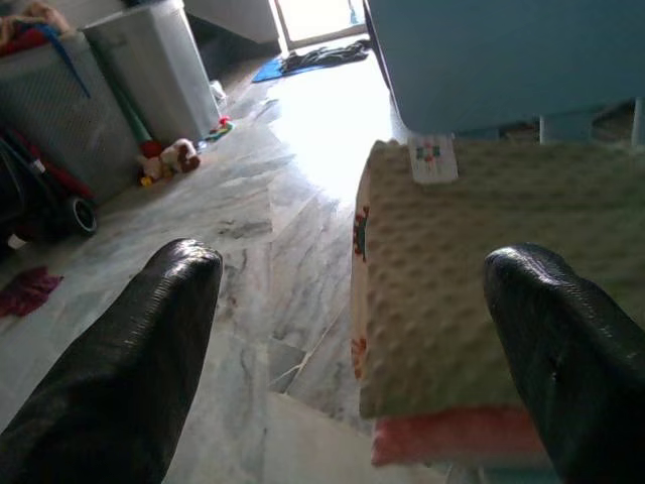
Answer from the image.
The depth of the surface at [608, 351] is 6.1 cm.
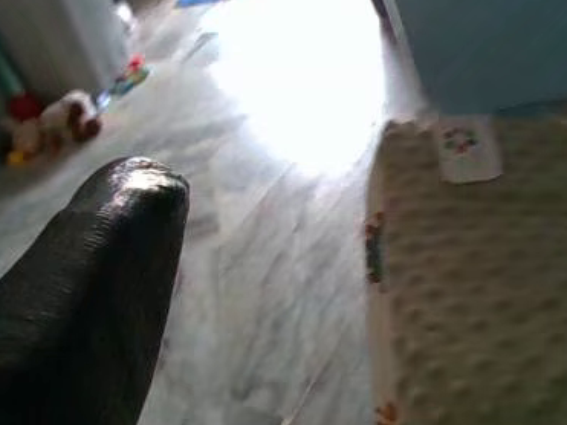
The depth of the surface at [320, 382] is 92.1 cm.
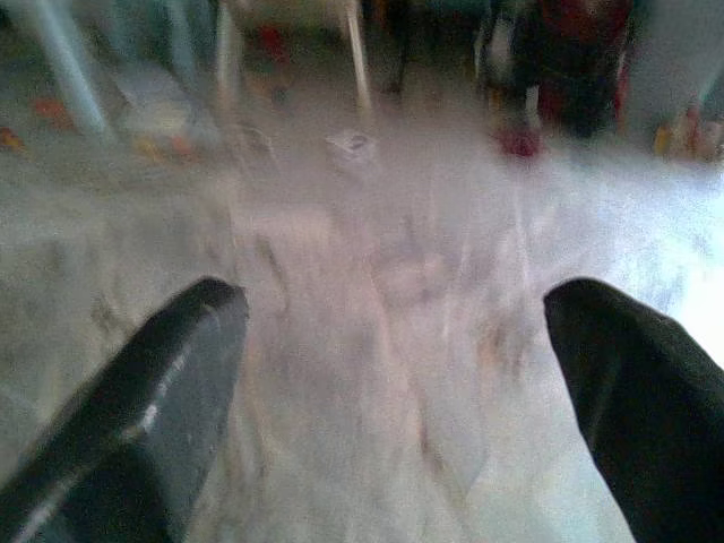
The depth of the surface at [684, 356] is 6.7 cm.
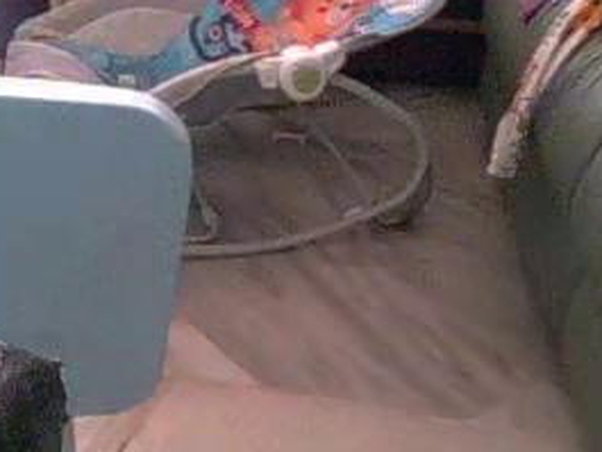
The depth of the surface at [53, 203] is 48.0 cm.
